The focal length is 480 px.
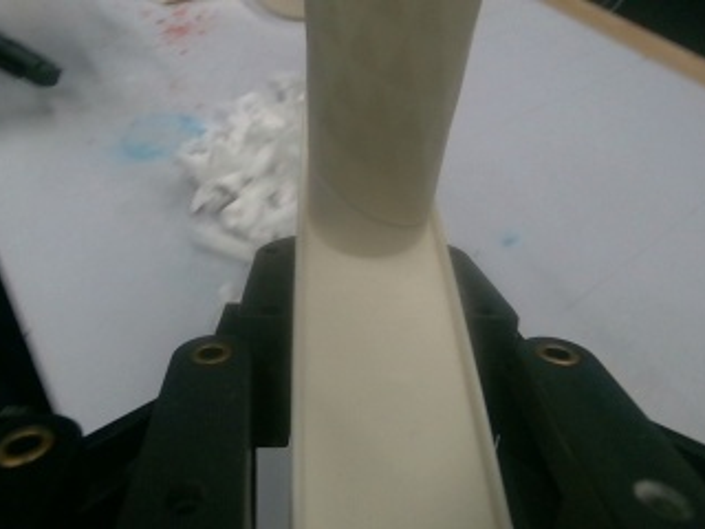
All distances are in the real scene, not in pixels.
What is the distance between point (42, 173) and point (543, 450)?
0.283 metres

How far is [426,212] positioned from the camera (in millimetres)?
96

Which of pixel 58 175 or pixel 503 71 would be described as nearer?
pixel 58 175

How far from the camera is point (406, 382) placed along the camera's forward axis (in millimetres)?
76

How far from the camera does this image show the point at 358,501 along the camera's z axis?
64 mm

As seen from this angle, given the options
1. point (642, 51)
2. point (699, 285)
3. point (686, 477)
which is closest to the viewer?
point (686, 477)

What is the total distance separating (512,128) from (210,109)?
0.202 metres

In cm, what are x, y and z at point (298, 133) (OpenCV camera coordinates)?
(-3.4, -8.2, 29.7)

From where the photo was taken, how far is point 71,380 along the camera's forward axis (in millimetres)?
185

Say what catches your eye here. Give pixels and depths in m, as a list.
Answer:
- scraps [243, 177]: 0.268 m

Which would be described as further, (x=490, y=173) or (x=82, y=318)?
(x=490, y=173)

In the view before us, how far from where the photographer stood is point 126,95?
0.303 metres

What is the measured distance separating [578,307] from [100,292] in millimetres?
230

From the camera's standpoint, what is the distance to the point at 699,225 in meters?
0.295

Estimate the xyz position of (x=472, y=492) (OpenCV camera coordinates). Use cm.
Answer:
(1.6, 3.1, 6.6)

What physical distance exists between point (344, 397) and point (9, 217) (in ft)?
0.786

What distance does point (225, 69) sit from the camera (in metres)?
0.335

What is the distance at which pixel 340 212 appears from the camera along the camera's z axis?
0.093m
